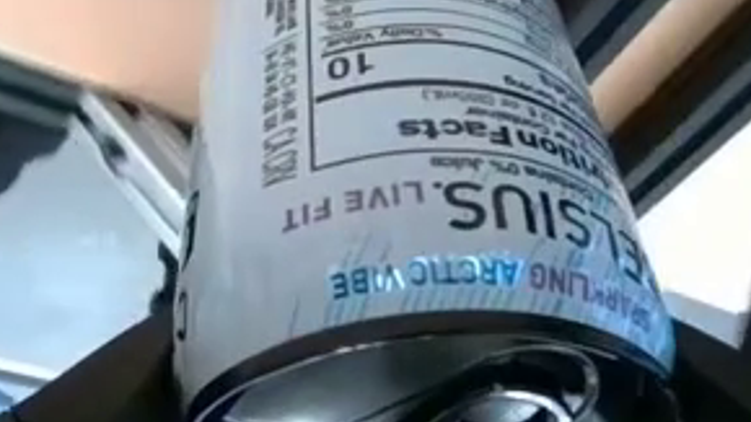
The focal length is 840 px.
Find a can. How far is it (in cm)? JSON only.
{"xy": [423, 340], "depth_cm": 7.1}
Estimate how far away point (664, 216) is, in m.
0.288
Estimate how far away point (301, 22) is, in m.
0.097
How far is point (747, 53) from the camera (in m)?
0.230
